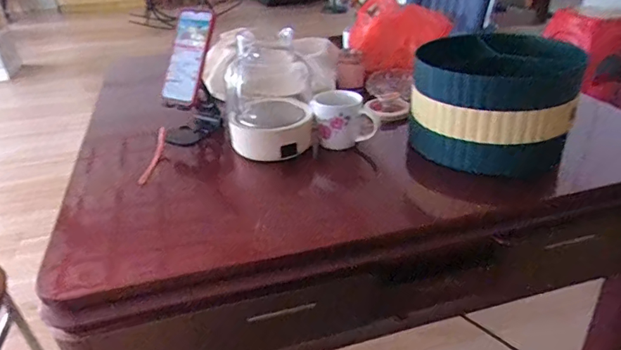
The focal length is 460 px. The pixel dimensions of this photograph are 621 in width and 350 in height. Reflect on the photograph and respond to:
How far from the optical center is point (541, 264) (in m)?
0.682

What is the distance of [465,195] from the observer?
0.735 meters

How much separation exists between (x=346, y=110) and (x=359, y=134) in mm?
52

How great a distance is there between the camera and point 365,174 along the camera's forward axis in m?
0.785

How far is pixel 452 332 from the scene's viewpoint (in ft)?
3.950

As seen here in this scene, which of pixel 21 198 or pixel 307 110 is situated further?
pixel 21 198

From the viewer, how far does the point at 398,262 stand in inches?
23.60

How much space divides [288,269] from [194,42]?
1.400 feet

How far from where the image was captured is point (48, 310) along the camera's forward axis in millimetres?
507

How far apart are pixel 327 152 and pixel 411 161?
0.138 m

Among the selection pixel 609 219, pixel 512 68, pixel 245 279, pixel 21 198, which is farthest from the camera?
pixel 21 198

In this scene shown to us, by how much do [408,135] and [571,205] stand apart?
0.251 m

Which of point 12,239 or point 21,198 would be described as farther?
point 21,198

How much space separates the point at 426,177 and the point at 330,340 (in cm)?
29.2

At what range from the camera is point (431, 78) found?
688 millimetres

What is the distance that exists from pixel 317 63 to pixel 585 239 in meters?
0.562

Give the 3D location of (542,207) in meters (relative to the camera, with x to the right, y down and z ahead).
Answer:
(0.307, 0.043, 0.615)

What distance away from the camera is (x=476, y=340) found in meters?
1.181

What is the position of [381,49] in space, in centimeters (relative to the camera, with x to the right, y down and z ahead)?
(16.3, -28.9, 106.9)

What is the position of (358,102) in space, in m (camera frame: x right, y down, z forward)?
(0.079, -0.118, 0.756)

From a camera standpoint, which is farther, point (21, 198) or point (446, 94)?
point (21, 198)

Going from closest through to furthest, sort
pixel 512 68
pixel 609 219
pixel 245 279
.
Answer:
1. pixel 245 279
2. pixel 609 219
3. pixel 512 68

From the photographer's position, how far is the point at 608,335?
865 millimetres
